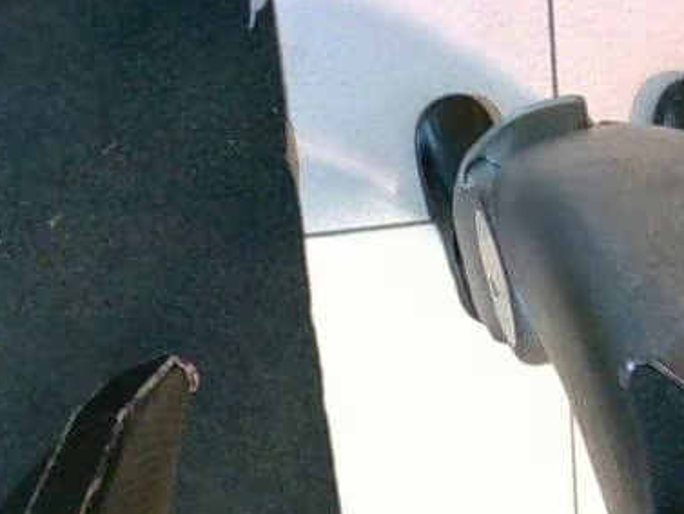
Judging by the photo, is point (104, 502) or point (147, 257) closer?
point (104, 502)

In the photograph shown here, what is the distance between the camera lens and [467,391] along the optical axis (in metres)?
0.680

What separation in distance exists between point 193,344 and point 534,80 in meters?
0.374

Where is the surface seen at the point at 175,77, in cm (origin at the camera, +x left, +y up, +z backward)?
(13.8, 14.9, -61.9)

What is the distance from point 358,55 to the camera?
0.623 m

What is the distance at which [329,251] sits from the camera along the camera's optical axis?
650 millimetres

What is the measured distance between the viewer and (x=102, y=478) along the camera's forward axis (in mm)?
78

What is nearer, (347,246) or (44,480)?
(44,480)

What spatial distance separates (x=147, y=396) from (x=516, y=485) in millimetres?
671

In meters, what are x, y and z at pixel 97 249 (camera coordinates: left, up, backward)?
(0.210, 0.007, -0.640)

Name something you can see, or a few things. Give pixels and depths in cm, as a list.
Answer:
- dark mat [9,217]: 63.3 cm

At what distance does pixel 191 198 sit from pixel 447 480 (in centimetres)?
35.4

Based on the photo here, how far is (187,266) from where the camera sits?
0.646 m

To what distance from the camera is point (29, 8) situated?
60.8 cm

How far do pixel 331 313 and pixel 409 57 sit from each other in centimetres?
23.0

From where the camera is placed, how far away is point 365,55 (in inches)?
24.54

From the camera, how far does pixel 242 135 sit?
62.9 cm
